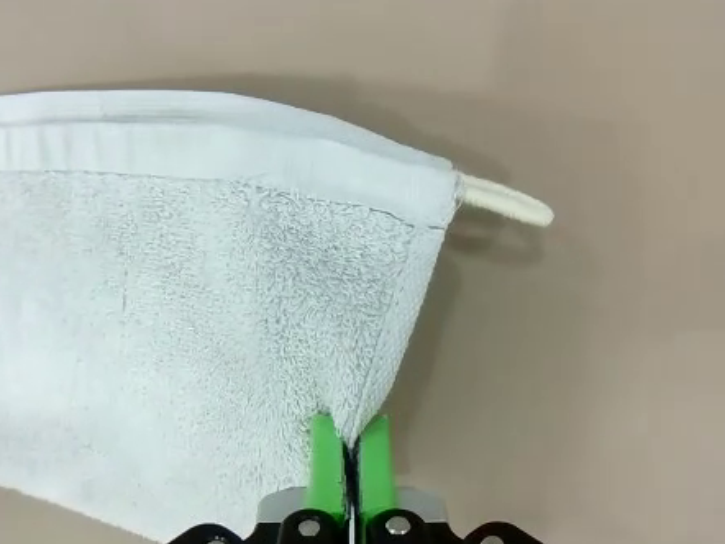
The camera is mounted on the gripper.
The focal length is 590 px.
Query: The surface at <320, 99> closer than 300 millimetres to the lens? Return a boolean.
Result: true
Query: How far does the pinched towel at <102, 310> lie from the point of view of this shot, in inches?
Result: ~8.1 inches
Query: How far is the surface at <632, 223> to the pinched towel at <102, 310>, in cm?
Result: ~19.4 centimetres
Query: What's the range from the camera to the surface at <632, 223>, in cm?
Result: ~19.6 centimetres
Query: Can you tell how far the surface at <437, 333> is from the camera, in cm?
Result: ~21.1 centimetres
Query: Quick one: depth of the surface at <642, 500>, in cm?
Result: ~22.2 centimetres
